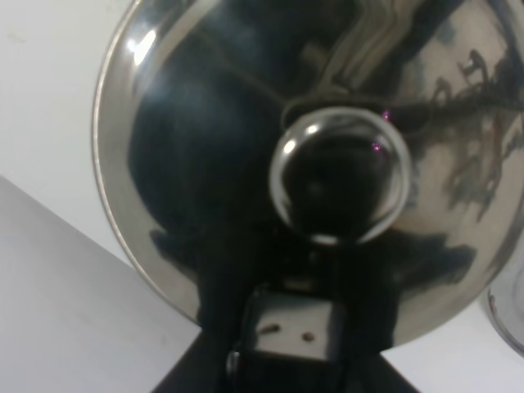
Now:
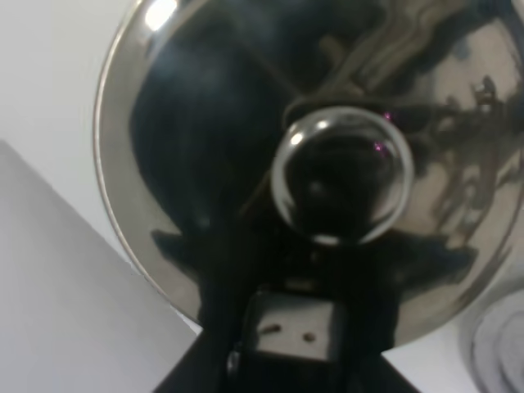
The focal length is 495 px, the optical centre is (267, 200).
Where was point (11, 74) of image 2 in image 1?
out of view
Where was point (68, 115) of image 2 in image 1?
[52, 132]
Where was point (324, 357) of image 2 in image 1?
on the gripper
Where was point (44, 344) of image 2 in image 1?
[74, 360]
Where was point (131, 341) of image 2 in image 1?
[158, 343]
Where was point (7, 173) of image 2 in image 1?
[10, 199]
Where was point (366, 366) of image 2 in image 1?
on the gripper
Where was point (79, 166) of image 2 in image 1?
[74, 181]
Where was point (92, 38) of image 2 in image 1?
[56, 52]
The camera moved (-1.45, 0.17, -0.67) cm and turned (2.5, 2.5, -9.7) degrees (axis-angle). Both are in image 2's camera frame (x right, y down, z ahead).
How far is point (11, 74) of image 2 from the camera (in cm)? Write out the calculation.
In image 1: out of view, so can't triangulate
Estimated depth ≈ 33.0 cm
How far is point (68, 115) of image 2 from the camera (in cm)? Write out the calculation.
In image 1: (52, 132)
Lens distortion: small
Corrected for the turn = (52, 132) rotated by (-2.5, -2.5, 9.7) degrees = (40, 115)
Disparity in x = 40 − 68 = -28 px
Pixels from centre = 40 − 267 = -227 px
Depth = (focal length × move right − pixels from centre × move ahead) ÷ disparity = (495 × (-1.45) − (-227) × (-0.67)) ÷ (-28) = (-717.75 − 152.09) ÷ (-28) = -869.84 ÷ (-28) = 31.1 cm
